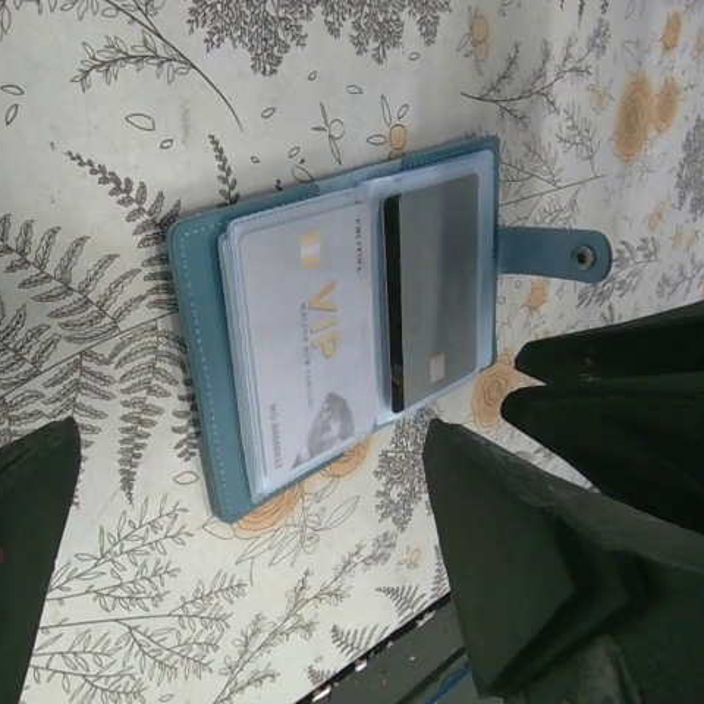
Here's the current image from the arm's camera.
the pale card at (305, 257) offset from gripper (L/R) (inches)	right by 0.6
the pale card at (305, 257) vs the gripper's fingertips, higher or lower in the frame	higher
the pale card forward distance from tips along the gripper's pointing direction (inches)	2.8
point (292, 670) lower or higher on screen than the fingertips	lower
